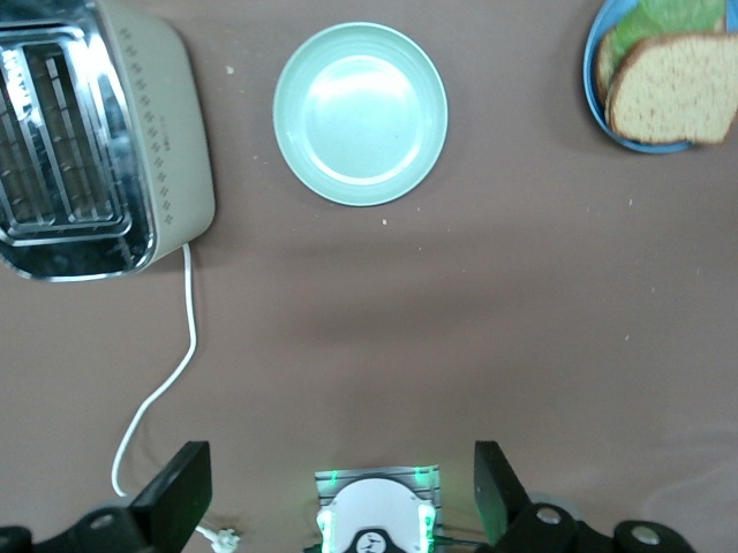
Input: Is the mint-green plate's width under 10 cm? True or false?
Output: false
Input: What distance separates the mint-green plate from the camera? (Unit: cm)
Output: ~51.9 cm
